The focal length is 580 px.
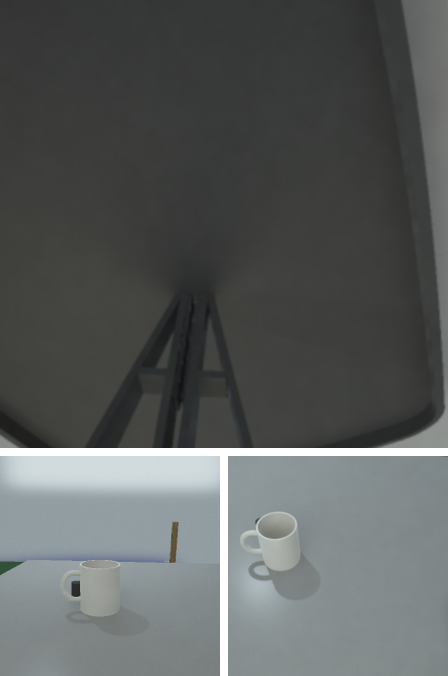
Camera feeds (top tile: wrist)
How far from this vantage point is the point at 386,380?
0.212 meters

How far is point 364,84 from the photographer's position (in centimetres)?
12.0

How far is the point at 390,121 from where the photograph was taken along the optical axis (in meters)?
0.127

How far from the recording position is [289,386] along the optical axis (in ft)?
0.671

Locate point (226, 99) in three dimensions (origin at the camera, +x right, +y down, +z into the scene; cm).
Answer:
(0.0, -2.6, 11.9)

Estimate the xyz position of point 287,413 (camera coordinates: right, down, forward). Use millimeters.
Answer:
(24, 75, 219)

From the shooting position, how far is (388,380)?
0.696ft

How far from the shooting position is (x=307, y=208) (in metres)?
0.143

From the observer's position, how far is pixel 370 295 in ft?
0.562

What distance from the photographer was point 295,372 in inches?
7.78

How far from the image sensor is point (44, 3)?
3.93 inches
